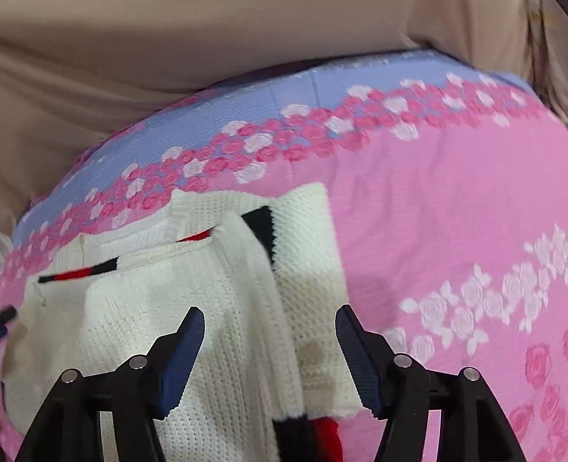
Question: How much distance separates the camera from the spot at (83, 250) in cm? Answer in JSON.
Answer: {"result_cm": 26}

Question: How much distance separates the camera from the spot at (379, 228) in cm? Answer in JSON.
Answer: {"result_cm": 20}

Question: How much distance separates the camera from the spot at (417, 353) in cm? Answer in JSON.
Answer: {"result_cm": 14}

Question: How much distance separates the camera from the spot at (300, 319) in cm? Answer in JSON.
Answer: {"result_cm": 15}

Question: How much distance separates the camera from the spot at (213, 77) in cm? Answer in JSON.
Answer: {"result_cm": 43}

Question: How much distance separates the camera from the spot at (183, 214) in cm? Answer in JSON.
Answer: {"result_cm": 24}

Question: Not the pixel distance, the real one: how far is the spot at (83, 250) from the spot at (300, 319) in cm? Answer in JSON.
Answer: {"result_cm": 30}

